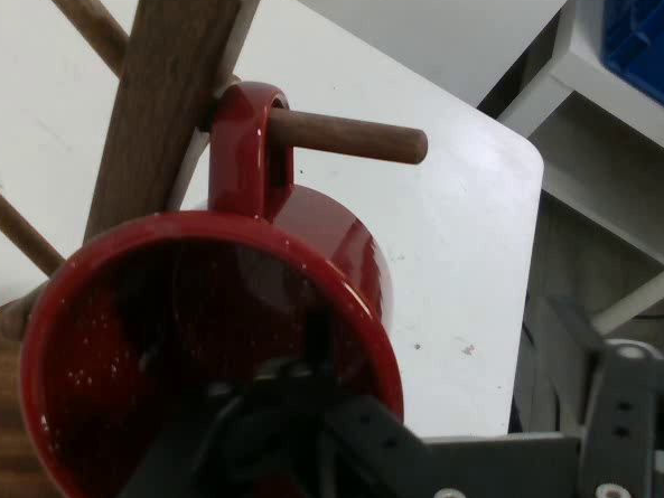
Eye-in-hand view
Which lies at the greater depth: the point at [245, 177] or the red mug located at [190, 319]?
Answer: the red mug located at [190, 319]
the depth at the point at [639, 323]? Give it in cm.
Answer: about 149.9 cm
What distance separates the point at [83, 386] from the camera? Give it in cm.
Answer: about 19.5 cm
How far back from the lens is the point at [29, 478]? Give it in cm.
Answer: about 34.6 cm
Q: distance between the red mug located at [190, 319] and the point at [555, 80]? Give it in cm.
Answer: about 99.5 cm
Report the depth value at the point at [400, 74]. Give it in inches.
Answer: about 26.8 in
